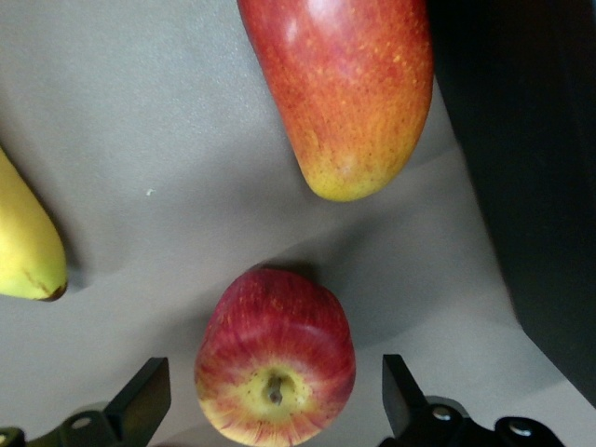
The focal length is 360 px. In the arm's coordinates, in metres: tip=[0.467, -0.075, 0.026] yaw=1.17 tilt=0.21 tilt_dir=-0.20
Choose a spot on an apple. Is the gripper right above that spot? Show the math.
Apple: pixel (276, 362)
Going straight down, the gripper lands at: (278, 363)
Gap right in the image ≈ 0.001 m
Gap up in the image ≈ 0.019 m
Image right, in the arm's axes = (cos(yaw), sin(yaw)) = (cos(1.17), sin(1.17)) = (0.390, 0.921)
Image up, in the arm's axes = (-sin(yaw), cos(yaw)) = (-0.921, 0.390)
Move = gap right * image right + gap up * image up = 0.001 * (0.390, 0.921) + 0.019 * (-0.921, 0.390) = (-0.017, 0.008) m
Target = tip + move = (0.467, -0.075) + (-0.017, 0.008) = (0.450, -0.067) m
Distance to move = sqrt((-0.017)^2 + 0.008^2) = 0.019 m
Lined up (within 0.02 m)? 0.019 < 0.02, so yes
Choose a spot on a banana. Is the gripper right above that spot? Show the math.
Banana: pixel (33, 274)
Going straight down, the gripper lands at: (278, 363)
Gap right in the image ≈ -0.105 m
Gap up in the image ≈ 0.043 m
Image right, in the arm's axes = (cos(yaw), sin(yaw)) = (cos(1.17), sin(1.17)) = (0.390, 0.921)
Image up, in the arm's axes = (-sin(yaw), cos(yaw)) = (-0.921, 0.390)
Move = gap right * image right + gap up * image up = -0.105 * (0.390, 0.921) + 0.043 * (-0.921, 0.390) = (-0.081, -0.080) m
Target = tip + move = (0.467, -0.075) + (-0.081, -0.080) = (0.386, -0.155) m
Distance to move = sqrt((-0.081)^2 + (-0.080)^2) = 0.114 m
Lined up (within 0.02 m)? 0.114 >= 0.02, so no
